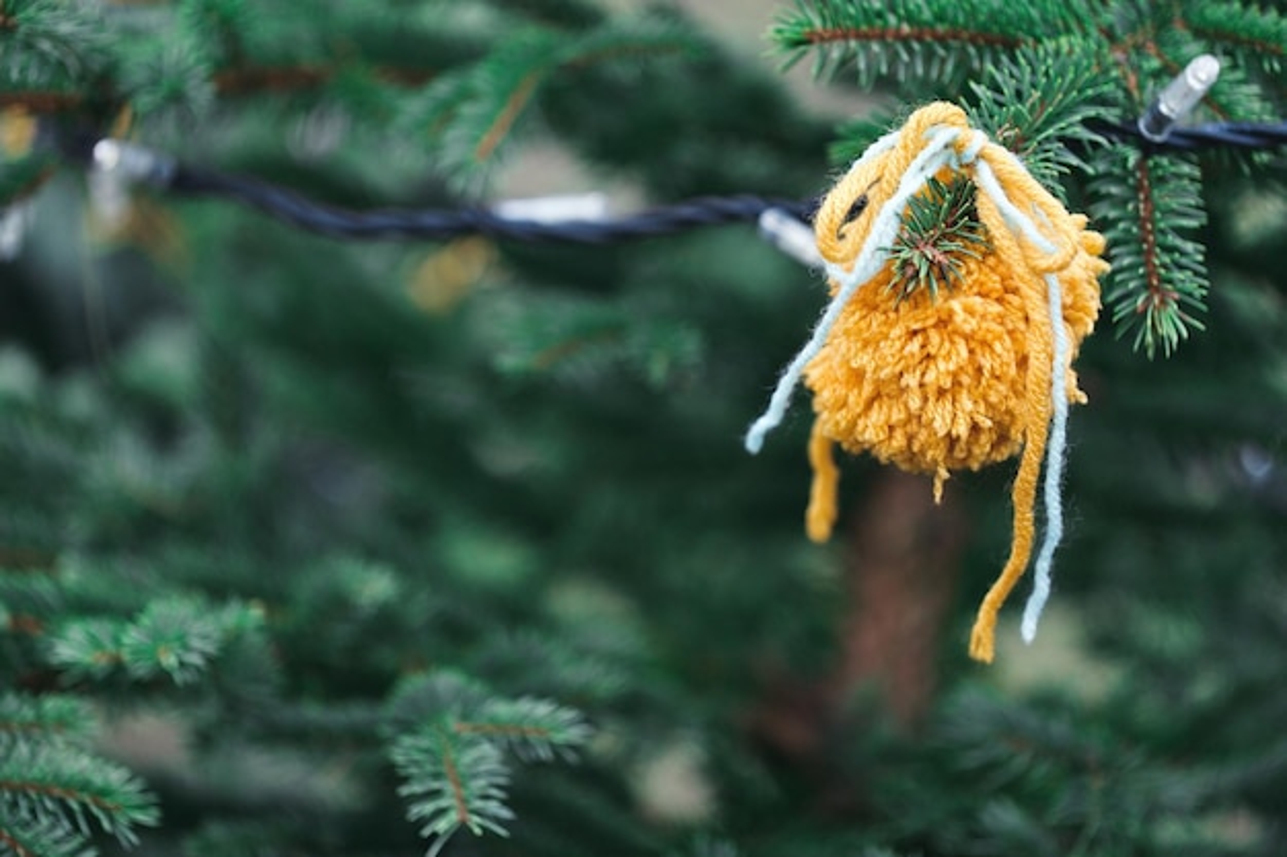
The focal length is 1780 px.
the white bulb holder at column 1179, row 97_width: 8 mm.
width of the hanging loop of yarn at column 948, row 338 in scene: 67 mm.
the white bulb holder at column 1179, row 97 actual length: 25 mm.
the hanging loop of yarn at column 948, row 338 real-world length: 125 mm.
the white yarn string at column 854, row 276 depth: 400 mm.
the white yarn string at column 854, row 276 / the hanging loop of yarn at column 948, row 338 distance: 25 mm.
